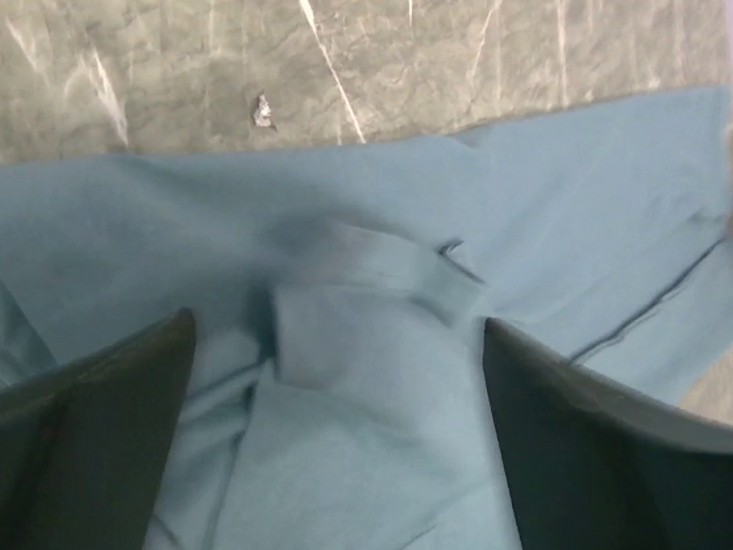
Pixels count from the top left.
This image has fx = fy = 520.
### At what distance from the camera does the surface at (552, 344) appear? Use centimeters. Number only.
36.0

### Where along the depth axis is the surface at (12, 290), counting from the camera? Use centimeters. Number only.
15.8

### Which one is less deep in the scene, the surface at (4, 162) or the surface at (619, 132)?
surface at (4, 162)

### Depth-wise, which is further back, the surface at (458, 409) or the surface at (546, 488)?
surface at (458, 409)

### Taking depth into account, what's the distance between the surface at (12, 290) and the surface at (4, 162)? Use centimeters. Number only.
4.1

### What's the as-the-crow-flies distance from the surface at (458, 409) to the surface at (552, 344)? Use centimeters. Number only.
10.6

